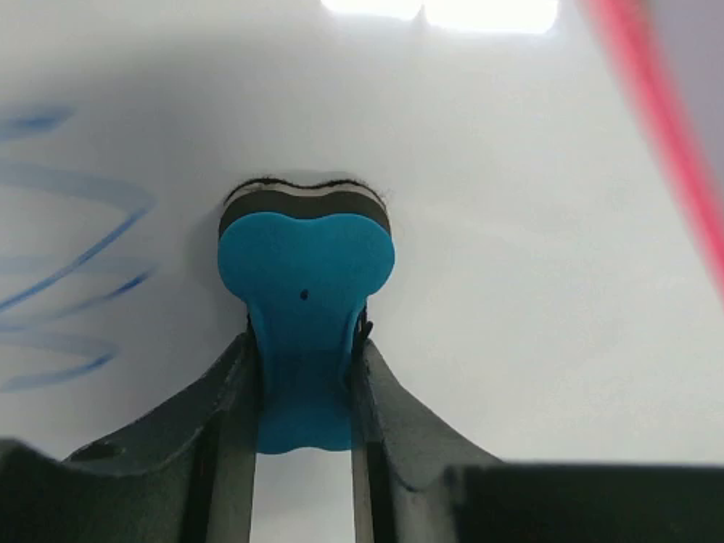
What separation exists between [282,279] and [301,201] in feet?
0.056

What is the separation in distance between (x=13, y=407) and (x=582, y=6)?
0.174 metres

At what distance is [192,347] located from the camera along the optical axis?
151 millimetres

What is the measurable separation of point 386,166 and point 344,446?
0.071 meters

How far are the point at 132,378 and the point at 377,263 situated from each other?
0.259 ft

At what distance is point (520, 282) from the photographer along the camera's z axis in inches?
6.26

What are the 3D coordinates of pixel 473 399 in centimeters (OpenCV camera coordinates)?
(3.4, 3.9, 17.5)

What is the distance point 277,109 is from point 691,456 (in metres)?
0.185

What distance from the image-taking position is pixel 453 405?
175 millimetres

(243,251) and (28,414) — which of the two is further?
(28,414)

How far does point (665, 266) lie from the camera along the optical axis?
0.164 metres

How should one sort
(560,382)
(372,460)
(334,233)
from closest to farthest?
(372,460)
(334,233)
(560,382)

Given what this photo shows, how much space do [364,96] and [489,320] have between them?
0.072 meters

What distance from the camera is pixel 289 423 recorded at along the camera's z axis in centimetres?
13.9

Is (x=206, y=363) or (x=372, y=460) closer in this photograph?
(x=372, y=460)

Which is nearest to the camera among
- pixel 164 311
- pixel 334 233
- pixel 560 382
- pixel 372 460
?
pixel 372 460

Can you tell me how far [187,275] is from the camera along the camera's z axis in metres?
0.141

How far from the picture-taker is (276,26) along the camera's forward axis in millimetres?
120

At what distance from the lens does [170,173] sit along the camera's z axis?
0.424 feet

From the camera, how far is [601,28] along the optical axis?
130mm

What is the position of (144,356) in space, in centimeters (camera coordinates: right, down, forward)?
(-5.9, 2.3, 14.9)

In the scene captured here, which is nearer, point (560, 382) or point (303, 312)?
point (303, 312)

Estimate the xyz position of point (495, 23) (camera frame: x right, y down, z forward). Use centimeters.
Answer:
(2.9, -5.4, 12.7)
